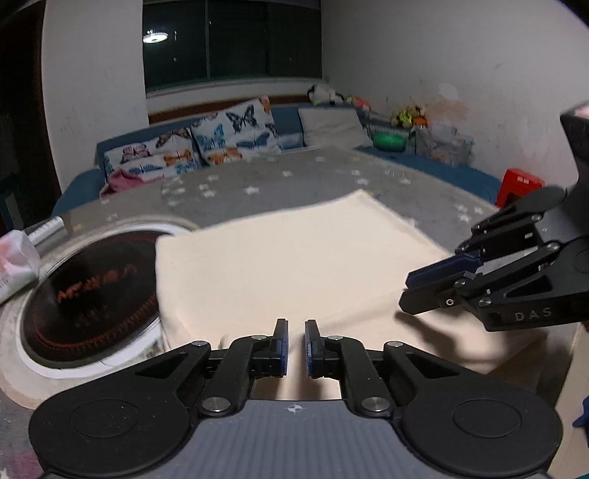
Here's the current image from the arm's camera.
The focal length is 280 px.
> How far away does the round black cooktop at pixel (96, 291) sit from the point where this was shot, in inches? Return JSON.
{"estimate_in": 9.4}
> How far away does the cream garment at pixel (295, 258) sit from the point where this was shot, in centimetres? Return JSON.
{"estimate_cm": 26.6}
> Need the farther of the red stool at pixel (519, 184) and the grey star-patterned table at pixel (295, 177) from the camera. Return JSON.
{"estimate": "red stool"}
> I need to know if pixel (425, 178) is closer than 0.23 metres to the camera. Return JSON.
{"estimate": false}
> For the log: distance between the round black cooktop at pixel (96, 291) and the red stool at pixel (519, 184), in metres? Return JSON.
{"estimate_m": 1.952}
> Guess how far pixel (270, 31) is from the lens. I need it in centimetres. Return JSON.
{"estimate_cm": 221.0}
